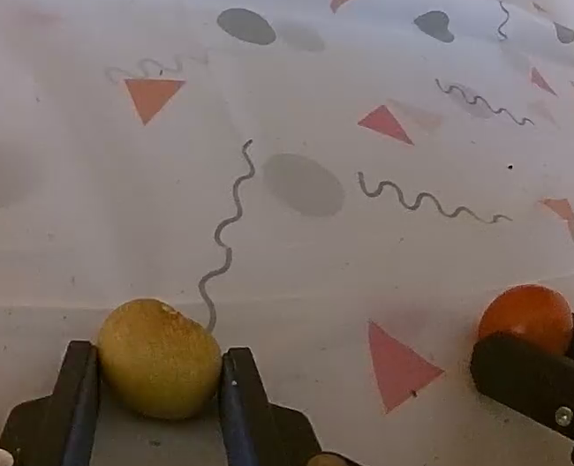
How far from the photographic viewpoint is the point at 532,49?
0.37 m

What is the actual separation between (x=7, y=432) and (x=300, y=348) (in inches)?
3.14

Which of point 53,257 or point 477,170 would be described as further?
point 477,170

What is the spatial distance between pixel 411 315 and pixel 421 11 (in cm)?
23.2

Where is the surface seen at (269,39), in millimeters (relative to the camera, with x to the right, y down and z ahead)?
(-6, -96, 259)

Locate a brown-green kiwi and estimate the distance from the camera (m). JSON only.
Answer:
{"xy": [159, 367], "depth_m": 0.107}

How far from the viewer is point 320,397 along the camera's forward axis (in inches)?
5.23

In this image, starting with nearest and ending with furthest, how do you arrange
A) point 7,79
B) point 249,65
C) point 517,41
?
point 7,79
point 249,65
point 517,41

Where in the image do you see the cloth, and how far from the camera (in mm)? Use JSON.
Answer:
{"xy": [116, 151], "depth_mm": 170}

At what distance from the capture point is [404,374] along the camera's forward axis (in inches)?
5.79

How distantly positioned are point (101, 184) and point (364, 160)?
0.341 ft

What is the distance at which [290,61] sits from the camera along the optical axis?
0.819ft

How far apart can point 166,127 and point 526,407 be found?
14.9cm

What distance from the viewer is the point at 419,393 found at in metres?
0.14

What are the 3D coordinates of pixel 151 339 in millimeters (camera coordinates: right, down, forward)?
(-28, 22, 109)

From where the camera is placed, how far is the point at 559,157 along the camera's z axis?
27.7cm

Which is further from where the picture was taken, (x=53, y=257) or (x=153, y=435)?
(x=53, y=257)

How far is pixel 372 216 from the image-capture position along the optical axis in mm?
190

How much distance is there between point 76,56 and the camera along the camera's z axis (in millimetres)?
200
